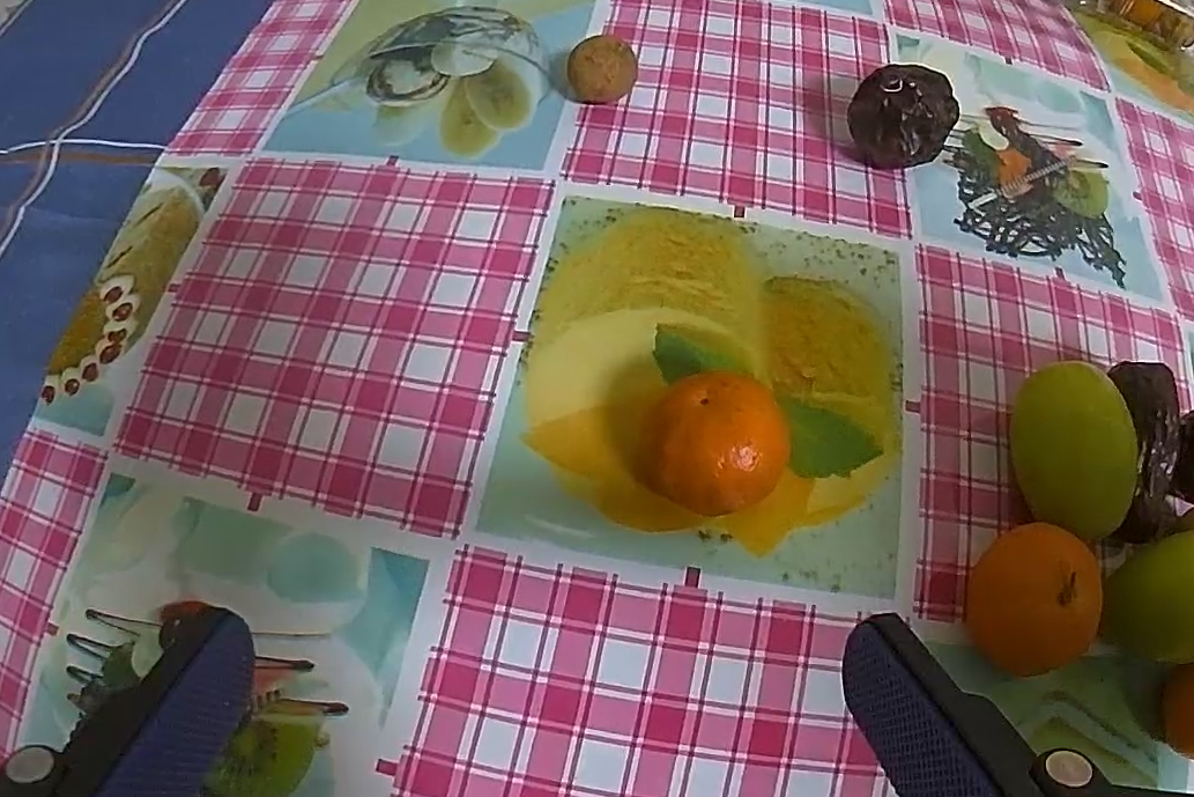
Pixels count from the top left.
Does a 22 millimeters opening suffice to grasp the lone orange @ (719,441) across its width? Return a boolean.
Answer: False
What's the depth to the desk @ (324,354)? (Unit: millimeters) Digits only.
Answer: 208
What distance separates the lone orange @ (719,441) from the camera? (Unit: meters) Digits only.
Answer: 0.159
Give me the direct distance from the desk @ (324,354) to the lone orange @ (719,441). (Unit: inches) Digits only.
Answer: 4.7
